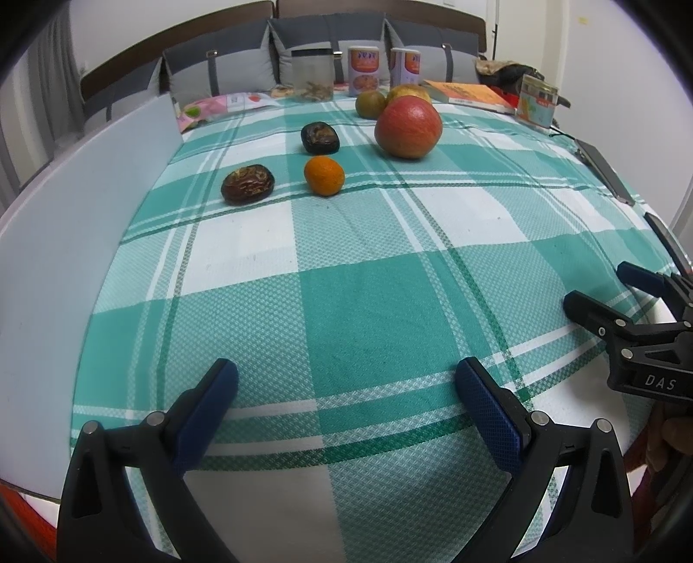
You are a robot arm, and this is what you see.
Determine whether the small orange at (324, 176) is positioned farther from the camera than pixel (484, 357). -> yep
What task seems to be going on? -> Probably picking up or sorting fruit
Which has the larger depth value, pixel (348, 129) or pixel (209, 453)? -> pixel (348, 129)
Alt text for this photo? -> A gripper's view of several fruits on a green and white checked tablecloth, with containers and cushions behind.
Would you say the brown wrinkled fruit at (247, 183) is behind the dark wrinkled fruit at (319, 137), depth-wise, from the camera's view? -> nope
Estimate depth: pixel (416, 162). In meters, please. Roughly is fine. -> 0.24 meters
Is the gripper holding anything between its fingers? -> No, they're open and empty
